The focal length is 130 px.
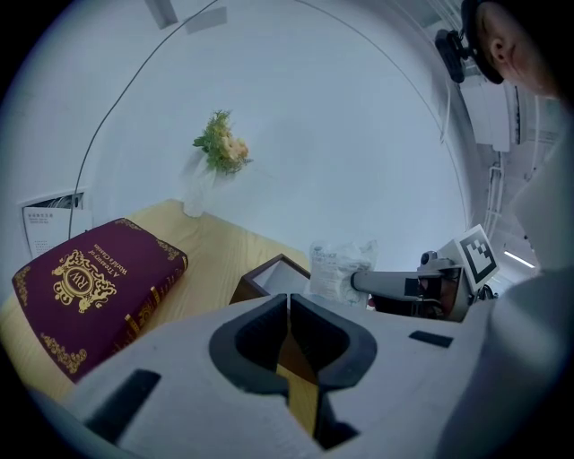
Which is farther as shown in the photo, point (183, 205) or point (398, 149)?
point (398, 149)

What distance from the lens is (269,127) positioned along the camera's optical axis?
1.414 ft

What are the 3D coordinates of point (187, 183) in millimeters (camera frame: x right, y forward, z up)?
(-369, 424, 170)

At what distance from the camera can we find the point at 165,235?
0.851ft

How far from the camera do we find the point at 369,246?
171mm

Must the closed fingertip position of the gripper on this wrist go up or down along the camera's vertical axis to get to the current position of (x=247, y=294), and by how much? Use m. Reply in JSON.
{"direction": "down", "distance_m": 0.029}

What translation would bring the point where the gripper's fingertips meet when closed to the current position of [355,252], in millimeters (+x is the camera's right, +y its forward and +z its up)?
(83, 58, 22)

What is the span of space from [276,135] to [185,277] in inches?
20.46

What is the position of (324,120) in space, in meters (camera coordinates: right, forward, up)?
(0.152, 0.460, 0.447)

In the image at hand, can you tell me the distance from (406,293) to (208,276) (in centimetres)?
31.2

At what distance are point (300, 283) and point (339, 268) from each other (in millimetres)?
113

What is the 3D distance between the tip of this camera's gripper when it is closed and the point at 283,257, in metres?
0.16

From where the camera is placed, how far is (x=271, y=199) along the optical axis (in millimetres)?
519

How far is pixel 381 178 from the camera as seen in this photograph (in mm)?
601

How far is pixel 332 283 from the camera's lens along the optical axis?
0.504 feet

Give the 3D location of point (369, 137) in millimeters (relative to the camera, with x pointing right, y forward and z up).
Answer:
(399, 520, 441)

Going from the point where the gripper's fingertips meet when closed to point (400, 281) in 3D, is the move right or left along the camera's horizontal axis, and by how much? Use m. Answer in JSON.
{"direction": "right", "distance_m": 0.117}

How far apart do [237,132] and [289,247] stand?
1.646 ft

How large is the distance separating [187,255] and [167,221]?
147mm

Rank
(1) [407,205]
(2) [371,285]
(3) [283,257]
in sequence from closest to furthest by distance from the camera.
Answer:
1. (2) [371,285]
2. (3) [283,257]
3. (1) [407,205]

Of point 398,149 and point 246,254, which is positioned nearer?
point 246,254

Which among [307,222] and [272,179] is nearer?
[272,179]

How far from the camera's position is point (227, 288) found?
24.0 cm

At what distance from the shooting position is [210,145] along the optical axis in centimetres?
31.8

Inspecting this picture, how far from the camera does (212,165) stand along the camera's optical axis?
0.35 m

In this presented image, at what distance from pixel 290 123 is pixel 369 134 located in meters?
0.39

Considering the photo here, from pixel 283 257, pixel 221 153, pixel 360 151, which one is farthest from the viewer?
pixel 360 151
